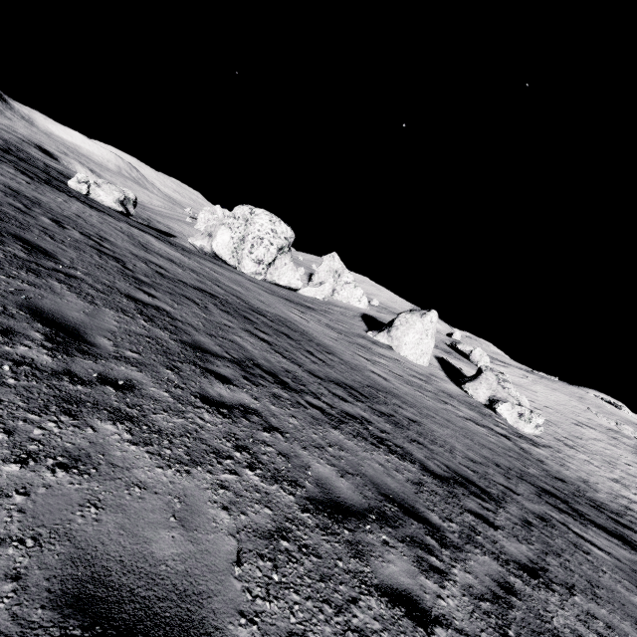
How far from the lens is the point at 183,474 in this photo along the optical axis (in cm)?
307

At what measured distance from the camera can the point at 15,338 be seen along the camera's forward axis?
362cm

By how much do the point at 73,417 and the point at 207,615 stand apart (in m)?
2.08

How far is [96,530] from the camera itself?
2170 millimetres

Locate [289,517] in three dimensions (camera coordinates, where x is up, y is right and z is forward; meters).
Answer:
(-2.07, -0.31, 3.33)

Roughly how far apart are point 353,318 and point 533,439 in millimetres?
21029

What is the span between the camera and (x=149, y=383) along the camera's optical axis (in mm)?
4230

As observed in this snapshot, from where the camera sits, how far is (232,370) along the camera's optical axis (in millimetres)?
6363

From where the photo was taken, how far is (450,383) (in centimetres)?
2512

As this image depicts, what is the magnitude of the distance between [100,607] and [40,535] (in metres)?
0.59

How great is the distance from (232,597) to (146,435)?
1742 millimetres

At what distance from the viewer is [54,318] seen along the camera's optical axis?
4.52m

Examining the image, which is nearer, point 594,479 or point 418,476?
point 418,476

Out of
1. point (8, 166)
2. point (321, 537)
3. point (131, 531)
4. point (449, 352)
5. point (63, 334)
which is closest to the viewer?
point (131, 531)

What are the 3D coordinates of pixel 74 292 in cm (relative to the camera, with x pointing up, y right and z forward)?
(48, -445, 580)

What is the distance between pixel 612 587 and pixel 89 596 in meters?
9.63

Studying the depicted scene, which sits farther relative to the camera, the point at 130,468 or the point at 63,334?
the point at 63,334

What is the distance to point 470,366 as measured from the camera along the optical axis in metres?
35.7

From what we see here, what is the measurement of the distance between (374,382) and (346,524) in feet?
33.7

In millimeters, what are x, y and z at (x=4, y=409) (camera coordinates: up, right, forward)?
(-763, -2632, 2670)

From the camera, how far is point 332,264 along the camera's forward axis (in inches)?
2179

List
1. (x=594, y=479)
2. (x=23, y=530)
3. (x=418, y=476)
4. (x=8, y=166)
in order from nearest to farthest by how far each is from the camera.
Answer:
(x=23, y=530) → (x=418, y=476) → (x=8, y=166) → (x=594, y=479)

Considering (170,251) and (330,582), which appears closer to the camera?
(330,582)
